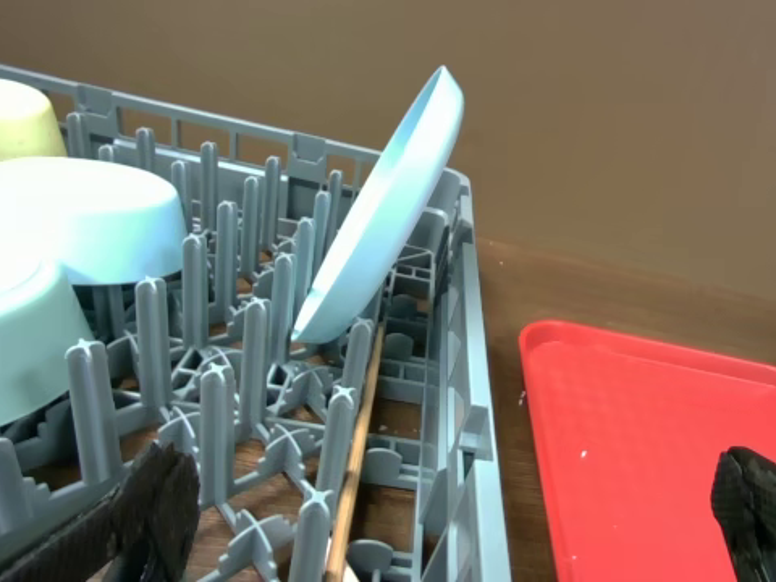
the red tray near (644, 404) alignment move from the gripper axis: 14.7cm right and 18.8cm down
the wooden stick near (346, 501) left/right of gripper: left
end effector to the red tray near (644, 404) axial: 26.0cm
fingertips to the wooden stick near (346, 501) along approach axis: 9.5cm
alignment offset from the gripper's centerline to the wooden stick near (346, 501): 4.7cm left and 11.1cm down
